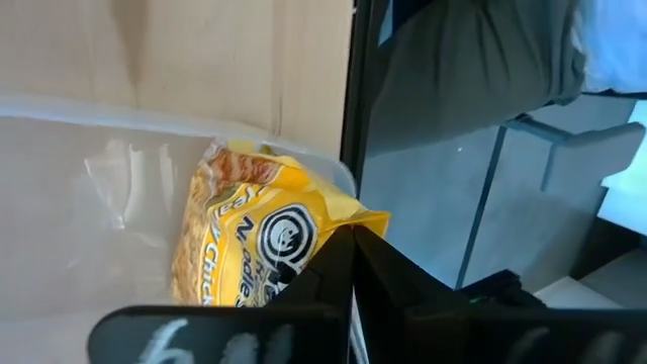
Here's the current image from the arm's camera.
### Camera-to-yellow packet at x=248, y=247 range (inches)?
4.8

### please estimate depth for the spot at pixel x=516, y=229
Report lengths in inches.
79.8

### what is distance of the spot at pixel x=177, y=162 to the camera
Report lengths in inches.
7.3

